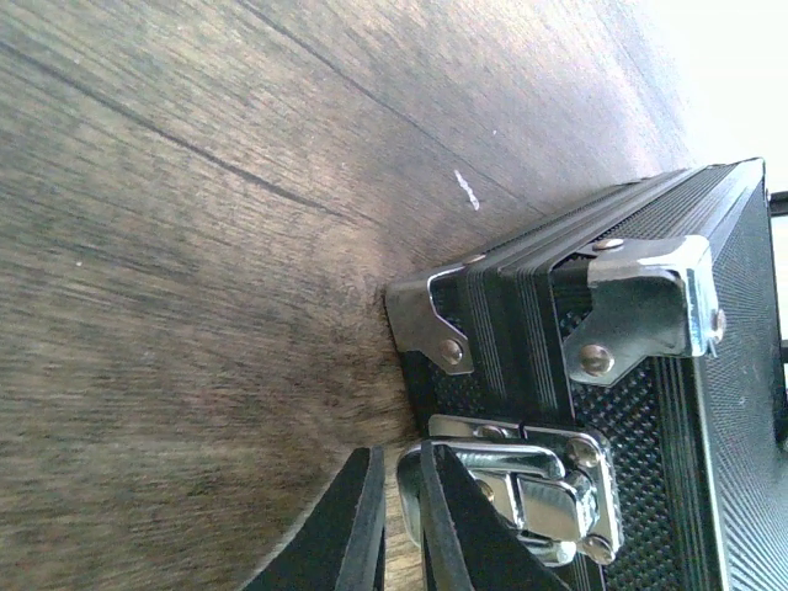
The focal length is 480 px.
viewer distance to the latch at (548, 479)	9 cm
the latch at (548, 479) lateral side	Right
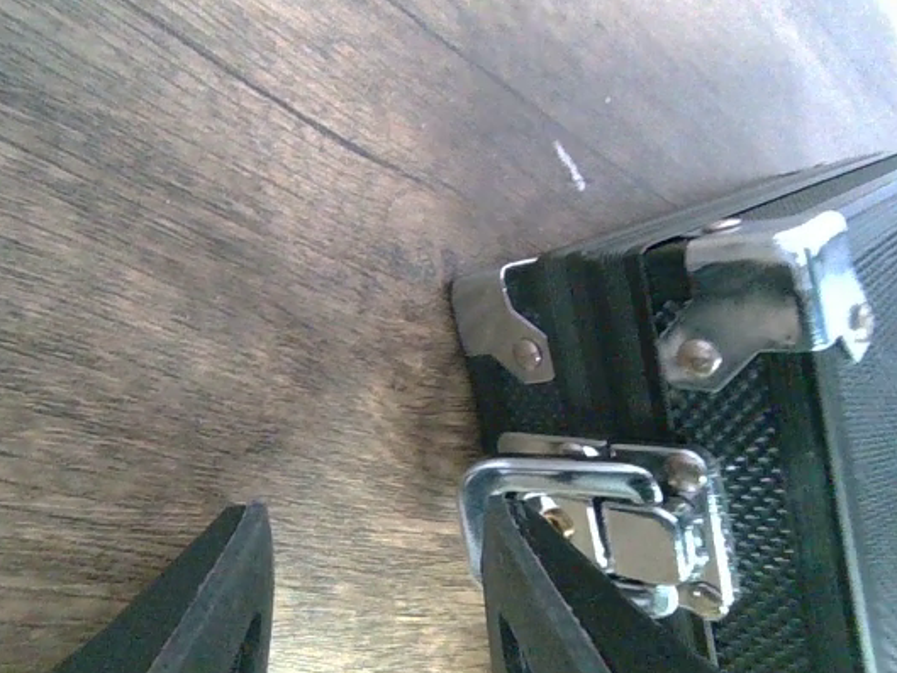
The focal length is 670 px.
viewer distance to the latch at (641, 507)	10 cm
the latch at (641, 507) lateral side	Right
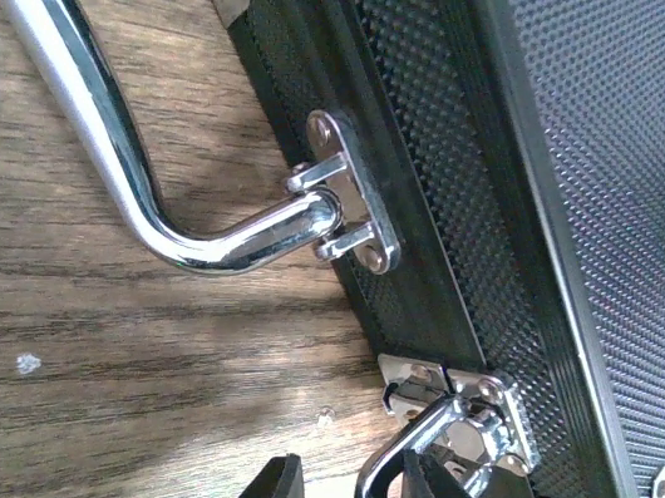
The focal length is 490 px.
viewer distance to the silver handle at (53, 28)	9 cm
the silver handle at (53, 28) lateral side	Left
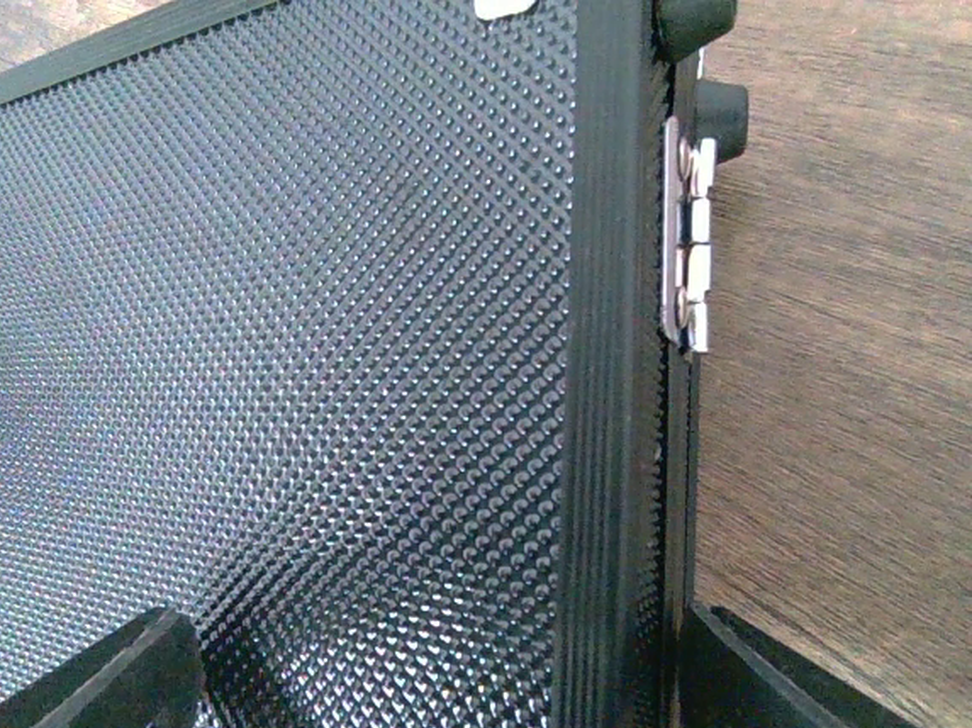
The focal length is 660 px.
viewer distance to the latch at (687, 165)	9 cm
the latch at (687, 165) lateral side	Right
